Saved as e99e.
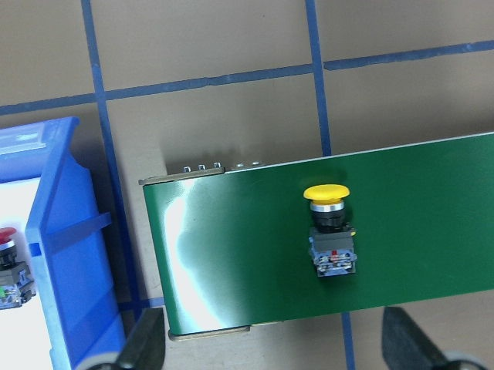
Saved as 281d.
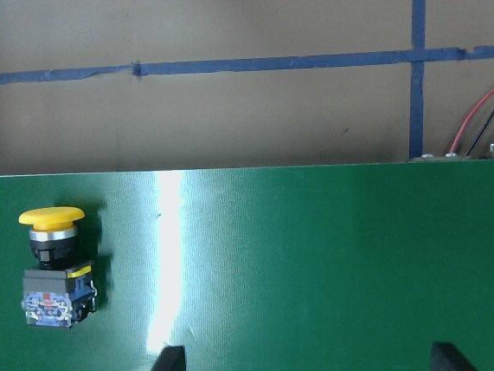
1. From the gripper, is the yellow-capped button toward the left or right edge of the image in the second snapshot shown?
left
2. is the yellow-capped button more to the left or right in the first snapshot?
right
